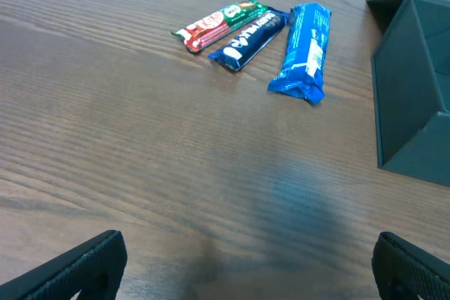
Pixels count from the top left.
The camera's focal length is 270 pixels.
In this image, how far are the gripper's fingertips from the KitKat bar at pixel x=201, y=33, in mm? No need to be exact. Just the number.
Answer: 275
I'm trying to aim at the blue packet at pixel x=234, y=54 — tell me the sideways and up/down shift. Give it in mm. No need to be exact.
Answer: left by 13, up by 37
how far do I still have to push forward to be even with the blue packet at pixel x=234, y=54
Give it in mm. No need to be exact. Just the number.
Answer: 235
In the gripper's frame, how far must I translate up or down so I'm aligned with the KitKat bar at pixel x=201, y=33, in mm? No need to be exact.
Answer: up by 56
